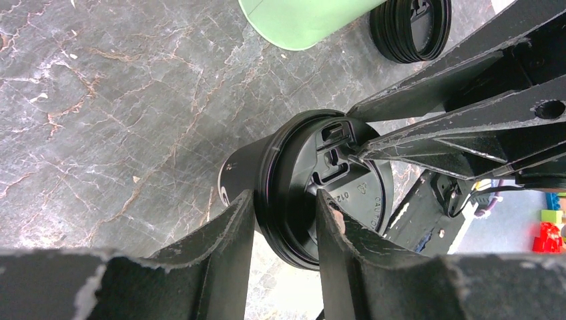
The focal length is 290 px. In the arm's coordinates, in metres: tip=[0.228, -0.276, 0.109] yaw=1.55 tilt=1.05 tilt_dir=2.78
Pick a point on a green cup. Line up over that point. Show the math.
Green cup: pixel (294, 23)
Where the gripper would land: (283, 196)
Gap right in the image ≈ 0.046 m
Gap up in the image ≈ 0.138 m
Image right, in the arm's axes = (cos(yaw), sin(yaw)) = (cos(1.55), sin(1.55)) = (0.021, 1.000)
Image up, in the arm's axes = (-sin(yaw), cos(yaw)) = (-1.000, 0.021)
Move = gap right · image right + gap up · image up = 0.046 · (0.021, 1.000) + 0.138 · (-1.000, 0.021) = (-0.137, 0.049) m
Goal = tip + move = (0.228, -0.276) + (-0.137, 0.049) = (0.091, -0.227) m
Distance to move = √((-0.137)² + 0.049²) = 0.145 m
Lined up to begin with (within 0.02 m)? 0.145 ≥ 0.02, so no
